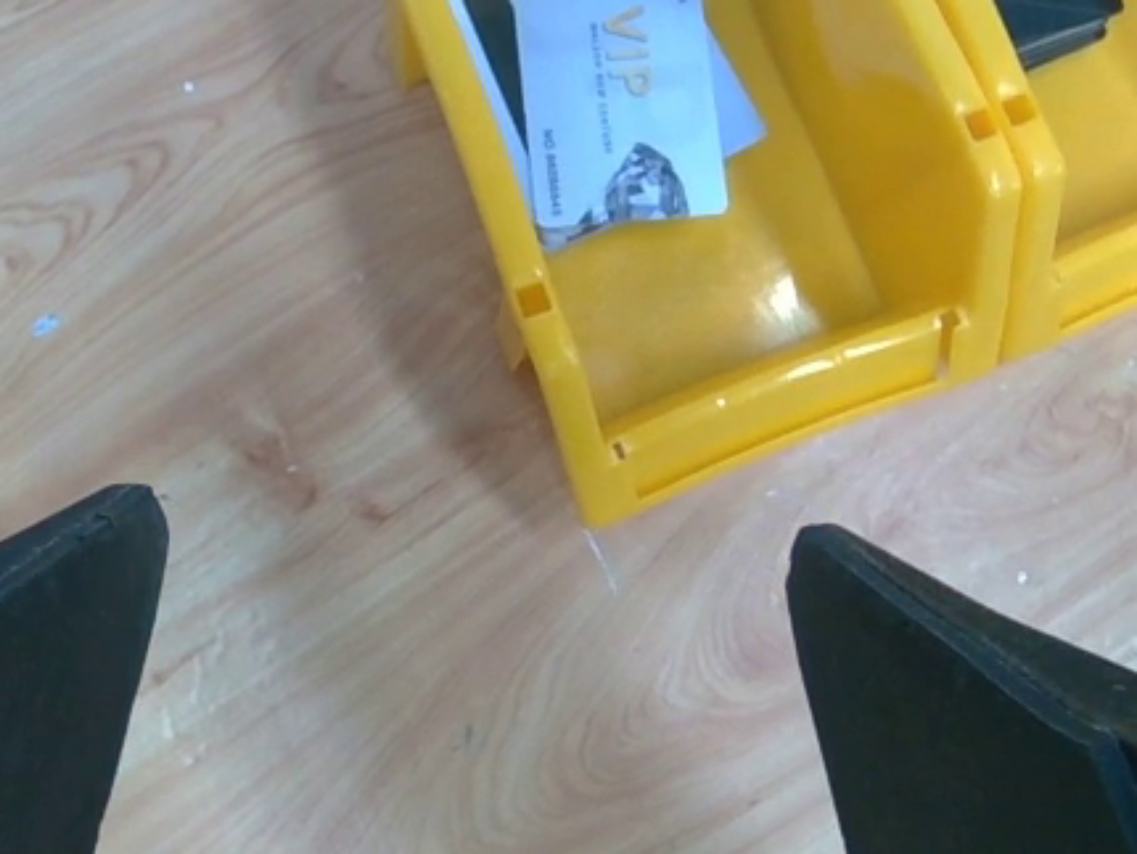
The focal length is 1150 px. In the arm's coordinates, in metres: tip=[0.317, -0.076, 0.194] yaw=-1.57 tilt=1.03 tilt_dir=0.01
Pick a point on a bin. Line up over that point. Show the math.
Bin: at (715, 331)
Spot straight below the gripper: (469, 554)
Offset right in the picture ~ 0.070 m
Offset up in the picture ~ 0.066 m
Picture right, in the arm's axes = (cos(yaw), sin(yaw)) = (cos(-1.57), sin(-1.57)) = (0.001, -1.000)
Picture up, in the arm's axes = (-sin(yaw), cos(yaw)) = (1.000, 0.001)
Move = offset right * picture right + offset up * picture up = 0.070 * (0.001, -1.000) + 0.066 * (1.000, 0.001) = (0.066, -0.070) m
New position = tip + move = (0.317, -0.076) + (0.066, -0.070) = (0.383, -0.146) m
Length of the move = sqrt(0.066**2 + (-0.070)**2) = 0.096 m
Lined up before the move (within 0.02 m)? 0.096 >= 0.02, so no
